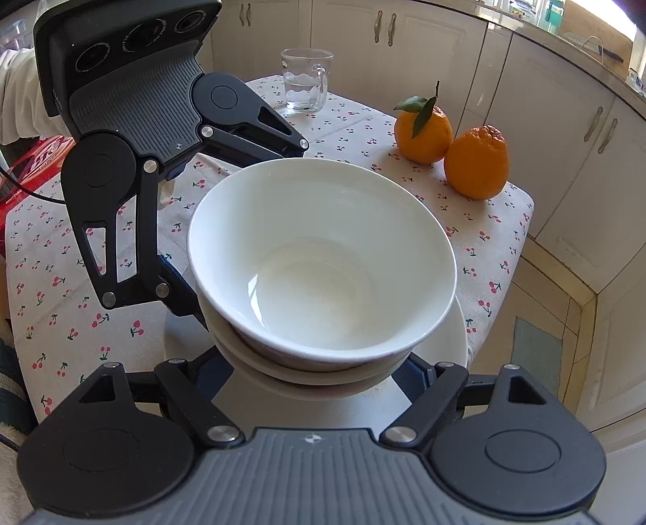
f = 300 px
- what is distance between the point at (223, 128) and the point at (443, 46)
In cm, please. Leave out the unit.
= 103.7
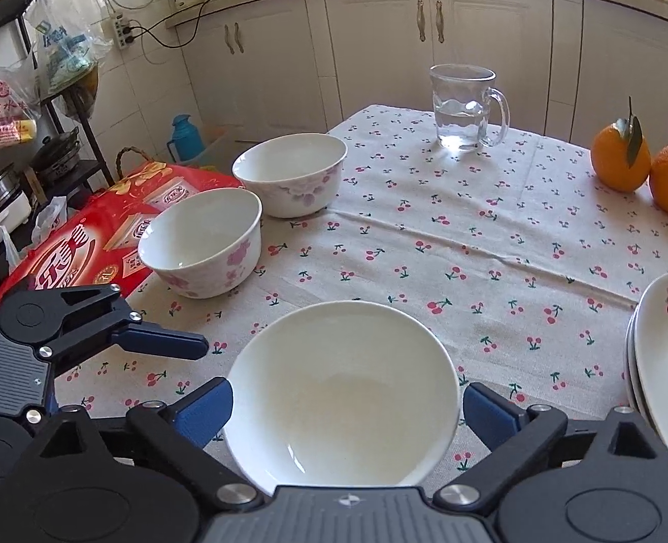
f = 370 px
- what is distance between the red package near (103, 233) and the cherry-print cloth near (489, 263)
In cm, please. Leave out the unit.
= 50.8
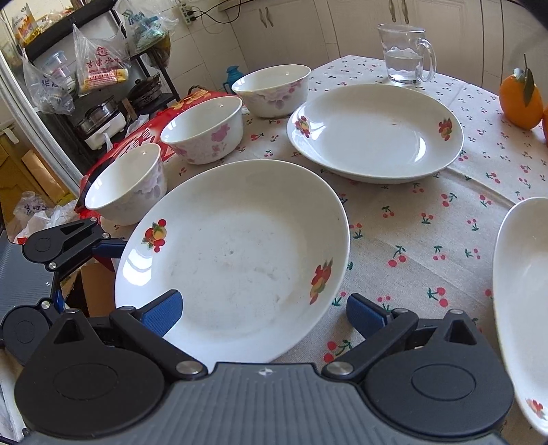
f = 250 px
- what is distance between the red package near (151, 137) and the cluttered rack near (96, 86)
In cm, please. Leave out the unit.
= 75.0
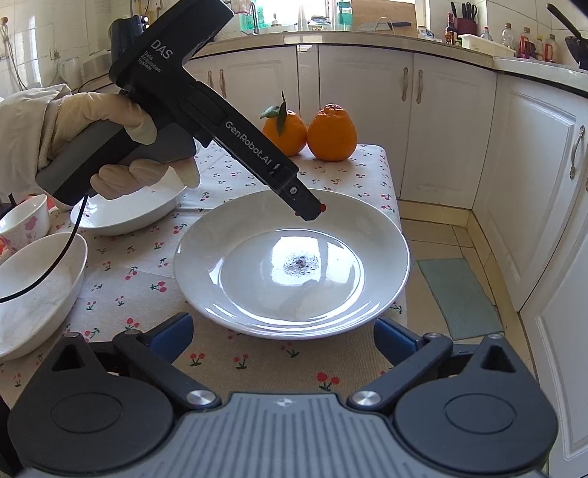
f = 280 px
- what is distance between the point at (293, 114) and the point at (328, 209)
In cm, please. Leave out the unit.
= 24.1
